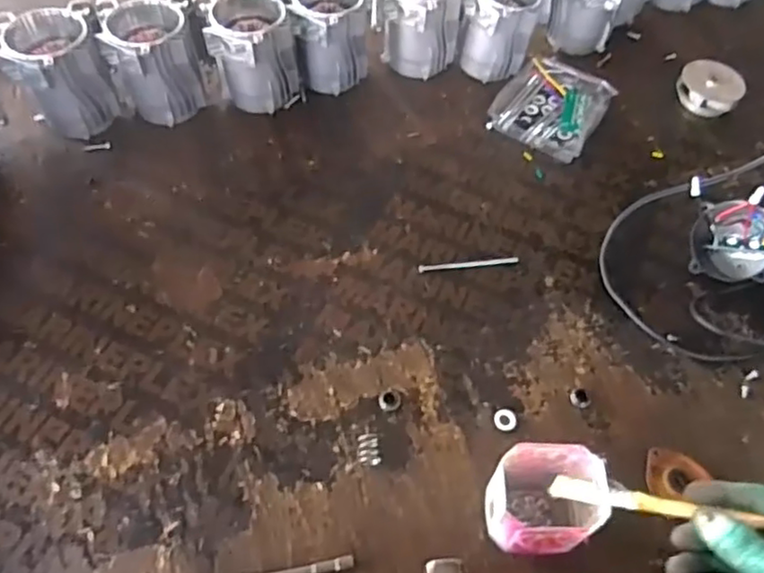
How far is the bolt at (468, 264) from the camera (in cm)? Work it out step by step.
Edge pixels: (417, 269), (519, 260)
True span ≈ 12.8 cm
Span in the image = √((519 − 417)² + (269 − 260)²) = 102 px
Focal length ≈ 640 px
Depth = focal length × true span / span in the image = 640 × 12.8 / 102 = 80.3 cm
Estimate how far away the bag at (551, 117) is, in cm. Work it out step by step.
Edge pixels: (504, 85), (596, 129)
True span ≈ 15.3 cm
Span in the image = √((596 − 504)² + (129 − 85)²) = 102 px
Depth = focal length × true span / span in the image = 640 × 15.3 / 102 = 96.0 cm
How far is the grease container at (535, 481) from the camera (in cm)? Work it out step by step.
Edge pixels: (484, 509), (612, 509)
True span ≈ 11.8 cm
Span in the image = 612 − 484 = 128 px
Depth = focal length × true span / span in the image = 640 × 11.8 / 128 = 59.0 cm
